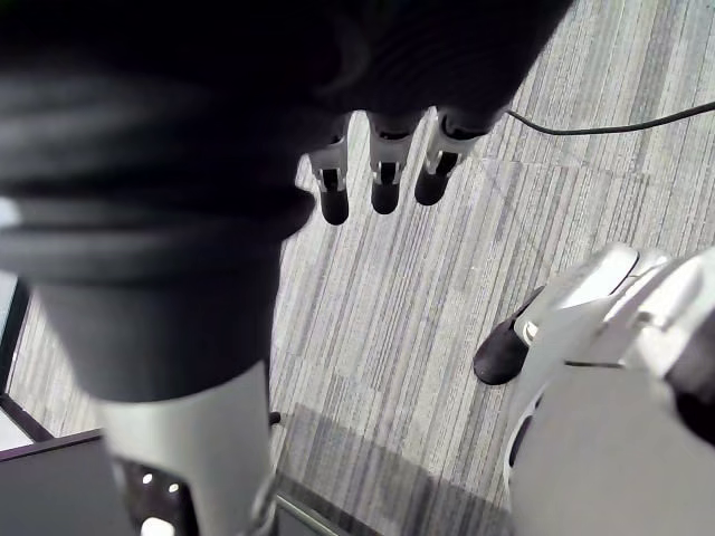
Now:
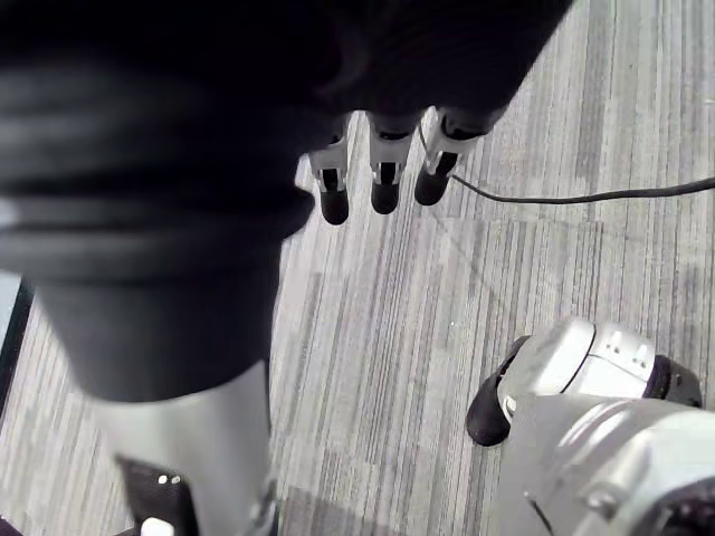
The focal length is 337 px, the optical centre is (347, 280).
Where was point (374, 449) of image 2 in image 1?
[380, 377]
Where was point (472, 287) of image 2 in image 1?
[499, 231]
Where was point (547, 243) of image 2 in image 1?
[586, 192]
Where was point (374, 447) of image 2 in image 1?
[380, 375]
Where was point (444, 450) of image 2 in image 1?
[447, 385]
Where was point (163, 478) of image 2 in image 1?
moved
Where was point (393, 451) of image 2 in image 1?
[398, 381]
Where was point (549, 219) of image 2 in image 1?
[592, 167]
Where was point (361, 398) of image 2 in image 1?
[372, 330]
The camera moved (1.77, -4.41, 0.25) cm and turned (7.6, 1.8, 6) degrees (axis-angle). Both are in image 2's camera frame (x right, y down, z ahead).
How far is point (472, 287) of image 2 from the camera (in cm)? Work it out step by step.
Same point in image 1: (499, 231)
Lens distortion: small
Without the rotation = (499, 231) rotated by (-7.6, -1.8, -6) degrees = (481, 262)
Disparity in y = 262 - 287 = -25 px
Pixels from centre = 262 - 280 = -18 px
Depth = (focal length · move down - pixels from centre · move ahead) / disparity = (337 · (-4.41) - (-18) · 0.25) / (-25) = (-1486.17 - (-4.5)) / (-25) = -1481.67 / (-25) = 59.3 cm
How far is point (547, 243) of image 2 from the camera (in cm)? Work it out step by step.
Same point in image 1: (586, 192)
Lens distortion: small
Without the rotation = (586, 192) rotated by (-7.6, -1.8, -6) degrees = (556, 217)
Disparity in y = 217 - 243 = -26 px
Pixels from centre = 217 - 280 = -63 px
Depth = (focal length · move down - pixels from centre · move ahead) / disparity = (337 · (-4.41) - (-63) · 0.25) / (-26) = (-1486.17 - (-15.75)) / (-26) = -1470.42 / (-26) = 56.6 cm
